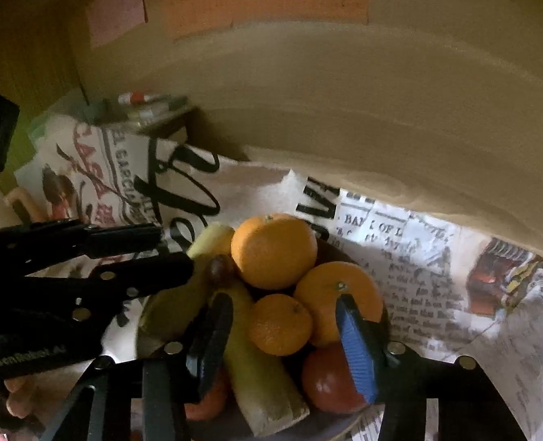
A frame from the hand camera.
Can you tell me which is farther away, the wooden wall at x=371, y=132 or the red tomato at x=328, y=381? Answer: the wooden wall
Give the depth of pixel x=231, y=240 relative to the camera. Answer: roughly 20.6cm
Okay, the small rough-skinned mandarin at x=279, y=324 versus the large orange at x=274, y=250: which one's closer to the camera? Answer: the small rough-skinned mandarin
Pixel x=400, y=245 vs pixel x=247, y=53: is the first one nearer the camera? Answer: no
